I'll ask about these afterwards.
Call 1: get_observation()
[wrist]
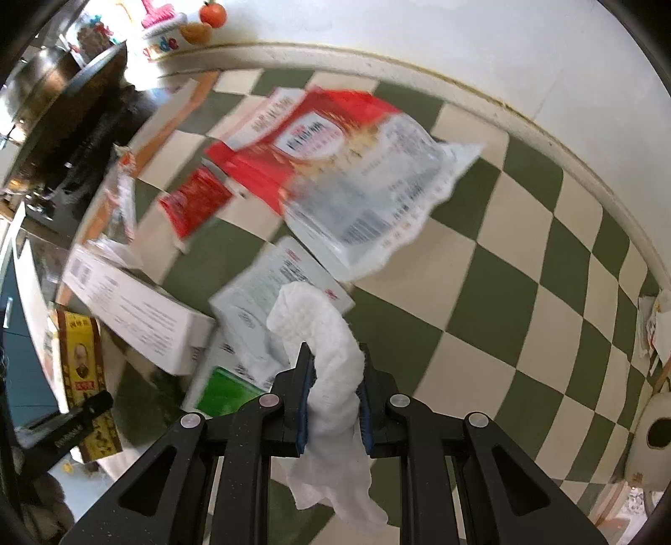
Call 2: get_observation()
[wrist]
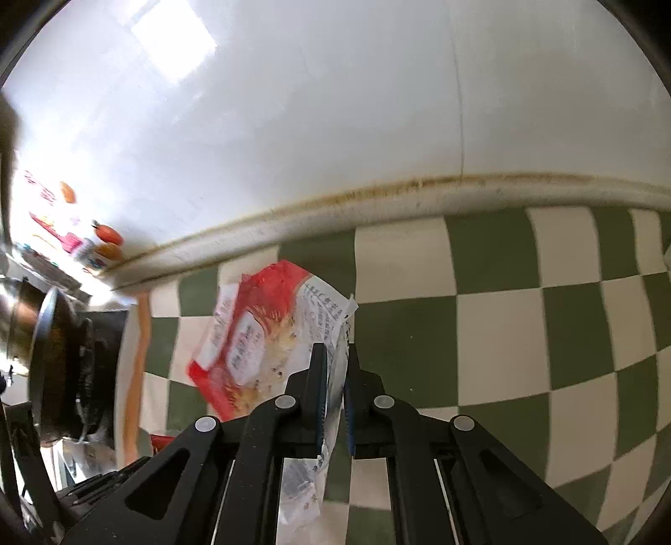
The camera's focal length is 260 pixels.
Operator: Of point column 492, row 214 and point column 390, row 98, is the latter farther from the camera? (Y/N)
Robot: N
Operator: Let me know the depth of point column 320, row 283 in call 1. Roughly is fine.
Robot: The camera is 19 centimetres from point column 320, row 283 in call 1.
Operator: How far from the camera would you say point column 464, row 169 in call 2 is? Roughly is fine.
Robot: Depth: 16 centimetres.
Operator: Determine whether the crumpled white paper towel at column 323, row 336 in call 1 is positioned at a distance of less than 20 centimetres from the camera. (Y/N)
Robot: Y
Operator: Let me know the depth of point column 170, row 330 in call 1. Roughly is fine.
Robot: Its depth is about 15 centimetres.
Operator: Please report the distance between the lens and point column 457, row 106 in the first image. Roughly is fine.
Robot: 21 centimetres, roughly.
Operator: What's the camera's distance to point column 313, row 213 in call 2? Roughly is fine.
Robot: Point column 313, row 213 in call 2 sits about 21 centimetres away.
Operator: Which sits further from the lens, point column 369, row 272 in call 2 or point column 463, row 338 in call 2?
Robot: Point column 369, row 272 in call 2, it's more distant.
